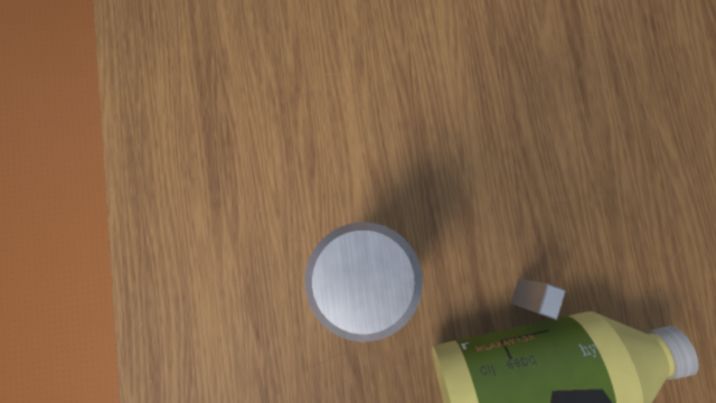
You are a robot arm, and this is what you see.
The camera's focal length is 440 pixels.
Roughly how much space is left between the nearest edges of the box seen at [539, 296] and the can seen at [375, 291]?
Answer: 7.7 centimetres
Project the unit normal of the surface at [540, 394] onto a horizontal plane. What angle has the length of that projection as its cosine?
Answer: 83°
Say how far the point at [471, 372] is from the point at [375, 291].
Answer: 10.5 centimetres
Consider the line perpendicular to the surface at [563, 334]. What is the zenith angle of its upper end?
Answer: 59°
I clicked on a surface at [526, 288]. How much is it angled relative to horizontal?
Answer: 90°
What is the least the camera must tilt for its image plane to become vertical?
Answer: 82°
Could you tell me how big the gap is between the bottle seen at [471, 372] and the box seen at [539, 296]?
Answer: 0.5 centimetres
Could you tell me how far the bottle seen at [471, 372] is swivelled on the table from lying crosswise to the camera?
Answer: 13°
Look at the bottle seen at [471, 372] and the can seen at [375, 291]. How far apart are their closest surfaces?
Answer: 3.6 centimetres
